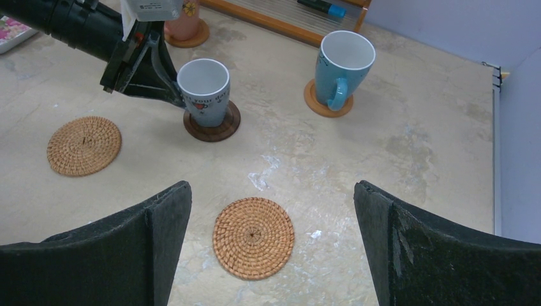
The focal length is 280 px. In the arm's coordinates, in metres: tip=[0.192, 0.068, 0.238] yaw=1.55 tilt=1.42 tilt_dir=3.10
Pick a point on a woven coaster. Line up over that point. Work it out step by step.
Woven coaster: pixel (253, 237)
Going straight down, the gripper lands at: (259, 260)
Gap right in the image ≈ -0.008 m
Gap up in the image ≈ 0.028 m
Image right, in the arm's axes = (cos(yaw), sin(yaw)) = (cos(1.55), sin(1.55)) = (0.021, 1.000)
Image up, in the arm's axes = (-sin(yaw), cos(yaw)) = (-1.000, 0.021)
Move = gap right × image right + gap up × image up = -0.008 × (0.021, 1.000) + 0.028 × (-1.000, 0.021) = (-0.028, -0.007) m
Target = tip + move = (0.192, 0.068) + (-0.028, -0.007) = (0.164, 0.061) m
Length of the move = √((-0.028)² + (-0.007)²) = 0.029 m
Lined up to begin with (within 0.02 m)? 0.029 ≥ 0.02, so no
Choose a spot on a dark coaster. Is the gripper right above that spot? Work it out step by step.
Dark coaster: pixel (220, 131)
Going straight down, the gripper lands at: (259, 260)
Gap right in the image ≈ -0.065 m
Gap up in the image ≈ 0.190 m
Image right, in the arm's axes = (cos(yaw), sin(yaw)) = (cos(1.55), sin(1.55)) = (0.021, 1.000)
Image up, in the arm's axes = (-sin(yaw), cos(yaw)) = (-1.000, 0.021)
Move = gap right × image right + gap up × image up = -0.065 × (0.021, 1.000) + 0.190 × (-1.000, 0.021) = (-0.191, -0.061) m
Target = tip + move = (0.192, 0.068) + (-0.191, -0.061) = (0.001, 0.007) m
Length of the move = √((-0.191)² + (-0.061)²) = 0.201 m
Lined up (within 0.02 m)? 0.201 ≥ 0.02, so no
